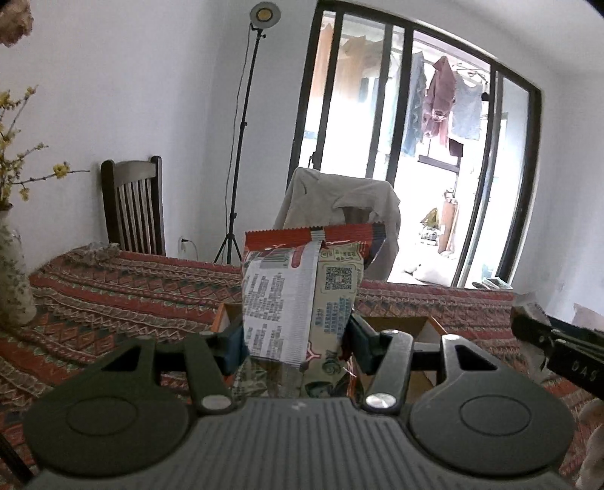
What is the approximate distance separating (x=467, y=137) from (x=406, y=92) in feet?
4.44

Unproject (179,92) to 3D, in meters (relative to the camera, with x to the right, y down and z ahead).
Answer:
(-0.579, -0.758, 1.104)

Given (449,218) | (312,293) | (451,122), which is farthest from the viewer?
(449,218)

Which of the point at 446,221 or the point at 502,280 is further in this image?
the point at 446,221

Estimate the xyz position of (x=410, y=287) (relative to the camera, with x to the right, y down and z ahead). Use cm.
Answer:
(29.2, 9.6, 70.5)

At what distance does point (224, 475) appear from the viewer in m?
0.04

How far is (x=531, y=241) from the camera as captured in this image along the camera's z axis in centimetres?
214.3

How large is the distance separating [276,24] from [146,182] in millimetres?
1507

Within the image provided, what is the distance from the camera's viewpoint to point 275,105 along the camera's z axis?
1.73 m

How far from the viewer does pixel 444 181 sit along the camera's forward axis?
3609mm

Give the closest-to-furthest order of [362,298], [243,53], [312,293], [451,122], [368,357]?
[368,357]
[312,293]
[362,298]
[243,53]
[451,122]

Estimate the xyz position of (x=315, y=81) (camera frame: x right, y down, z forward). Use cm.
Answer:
(10.6, -122.9, 178.6)

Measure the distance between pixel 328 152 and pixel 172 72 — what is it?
4.257ft

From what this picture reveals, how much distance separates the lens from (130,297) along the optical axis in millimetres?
454

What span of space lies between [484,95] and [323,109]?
7.060 feet

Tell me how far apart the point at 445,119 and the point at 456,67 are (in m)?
0.69

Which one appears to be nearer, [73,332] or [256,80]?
[73,332]

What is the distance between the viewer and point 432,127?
9.393ft

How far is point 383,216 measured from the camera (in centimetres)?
117.0

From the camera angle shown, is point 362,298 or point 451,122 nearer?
point 362,298

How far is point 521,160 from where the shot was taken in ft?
6.77

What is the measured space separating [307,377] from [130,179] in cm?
93.6

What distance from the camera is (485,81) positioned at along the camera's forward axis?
7.554 ft
